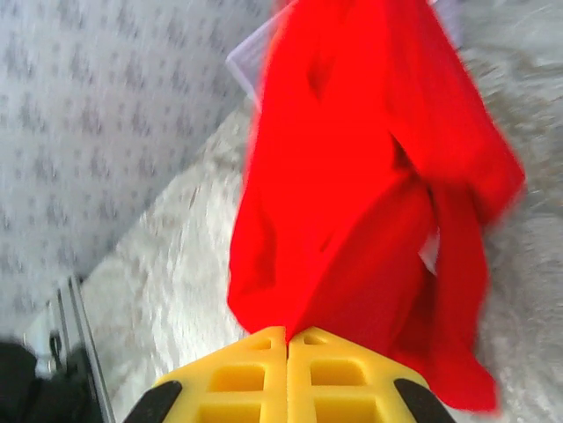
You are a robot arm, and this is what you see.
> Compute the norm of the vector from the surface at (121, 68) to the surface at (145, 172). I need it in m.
0.199 metres.
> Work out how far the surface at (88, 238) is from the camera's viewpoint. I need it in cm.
67.9 centimetres.
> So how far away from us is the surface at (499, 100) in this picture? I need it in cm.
34.8 centimetres.
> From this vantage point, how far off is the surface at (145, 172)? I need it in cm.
70.4 centimetres.
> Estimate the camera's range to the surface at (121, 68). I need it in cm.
61.9 centimetres.
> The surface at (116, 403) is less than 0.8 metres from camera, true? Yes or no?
Yes.
